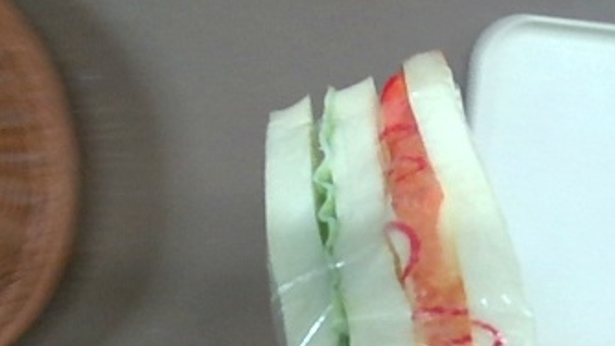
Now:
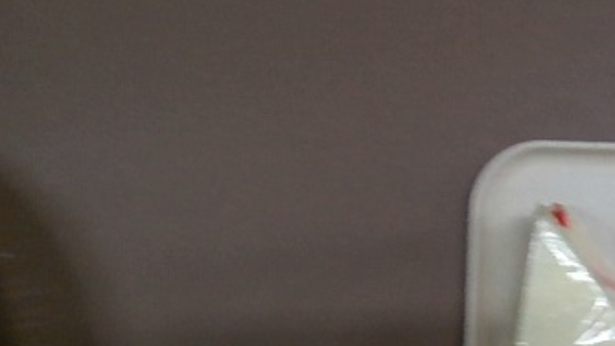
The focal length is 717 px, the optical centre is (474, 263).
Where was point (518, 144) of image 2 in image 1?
[510, 16]
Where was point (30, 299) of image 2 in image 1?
[110, 114]
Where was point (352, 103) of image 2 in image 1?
out of view
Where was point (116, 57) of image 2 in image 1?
out of view
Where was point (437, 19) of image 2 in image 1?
out of view
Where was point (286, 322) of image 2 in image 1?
hidden
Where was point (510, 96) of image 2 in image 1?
out of view
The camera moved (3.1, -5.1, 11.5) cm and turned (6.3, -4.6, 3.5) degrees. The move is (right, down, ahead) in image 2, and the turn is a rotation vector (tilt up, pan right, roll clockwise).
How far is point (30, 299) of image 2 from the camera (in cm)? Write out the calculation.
In image 1: (110, 114)
Lens distortion: small
Corrected for the turn = (110, 114) rotated by (-6.3, 4.6, -3.5) degrees = (179, 218)
Shift in x = 179 - 30 = 149 px
Pixels from centre = 179 - 474 = -295 px
Depth = (focal length · move right - pixels from centre · move ahead) / shift = (717 · 3.1 - (-295) · 11.5) / 149 = (2222.7 - (-3392.5)) / 149 = 5615.2 / 149 = 37.7 cm
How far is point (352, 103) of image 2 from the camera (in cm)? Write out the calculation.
In image 1: out of view, so can't triangulate
Depth by eye ≈ 35.9 cm
